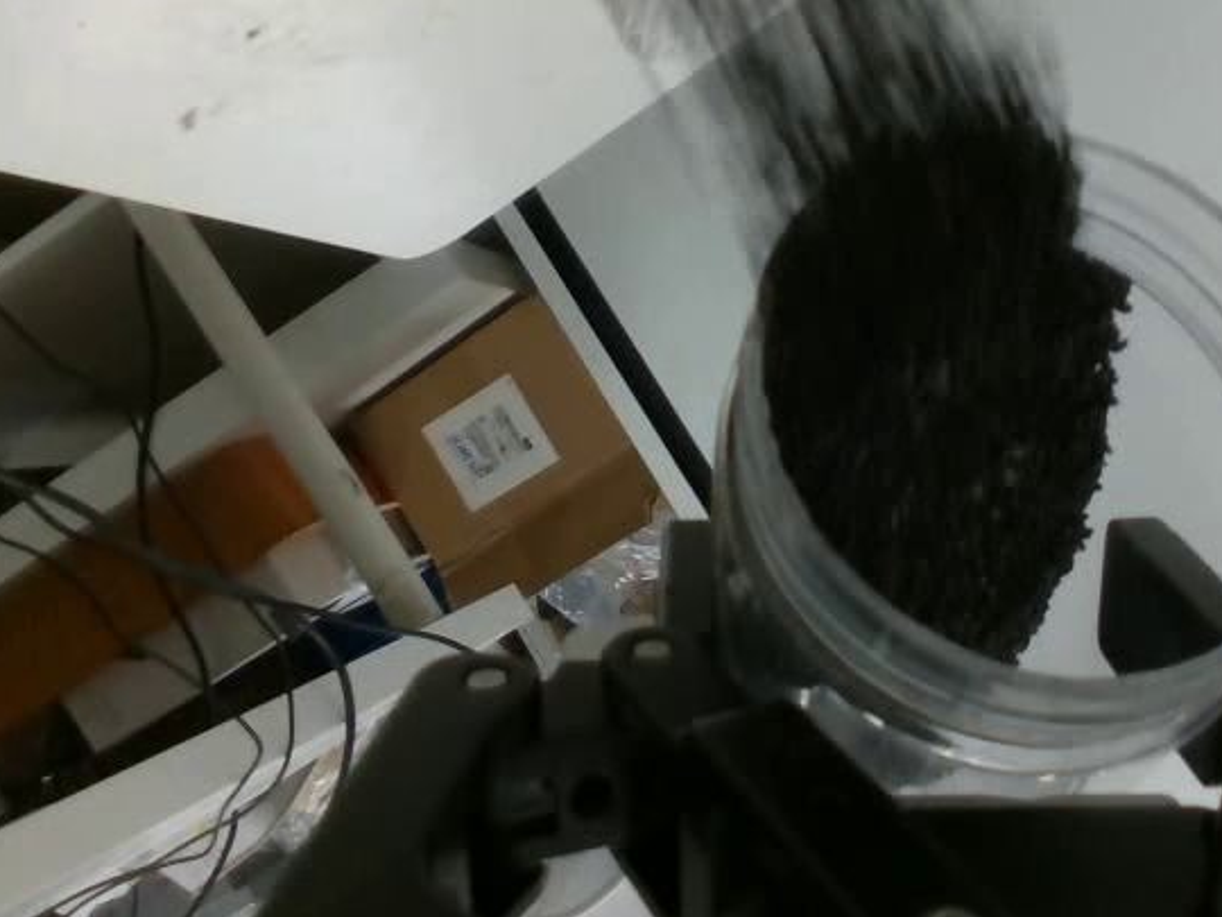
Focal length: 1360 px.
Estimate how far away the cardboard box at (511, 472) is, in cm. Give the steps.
Physical size ≈ 22.7 cm
Opposite edges: (442, 359), (570, 567)
Size in the image = √((570 - 442)² + (567 - 359)²) = 244 px
Depth = focal length · physical size / size in the image = 1360 · 22.7 / 244 = 126.5 cm
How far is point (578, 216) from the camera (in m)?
0.899
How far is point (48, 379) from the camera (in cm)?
135.8
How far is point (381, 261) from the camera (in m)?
1.148
